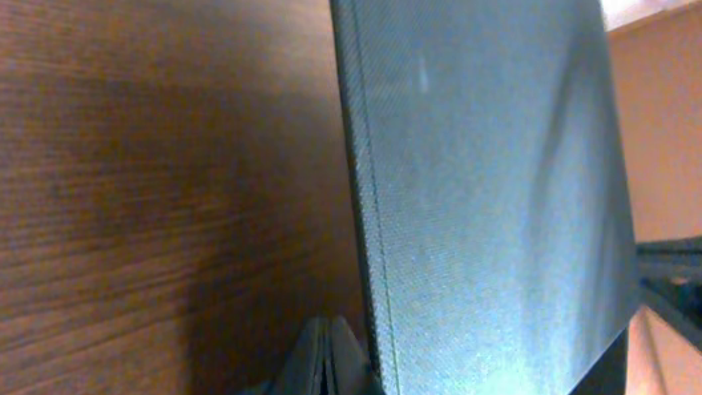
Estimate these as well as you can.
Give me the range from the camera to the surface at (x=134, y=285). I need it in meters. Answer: 0.162 m
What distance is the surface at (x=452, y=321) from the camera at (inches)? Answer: 4.2 in
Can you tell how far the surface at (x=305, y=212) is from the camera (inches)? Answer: 9.3 in
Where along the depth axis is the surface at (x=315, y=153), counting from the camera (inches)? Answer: 9.9 in
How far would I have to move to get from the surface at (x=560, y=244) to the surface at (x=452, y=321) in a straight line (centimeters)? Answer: 7.6 cm
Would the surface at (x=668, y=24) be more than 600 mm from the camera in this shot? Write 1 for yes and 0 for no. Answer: 1
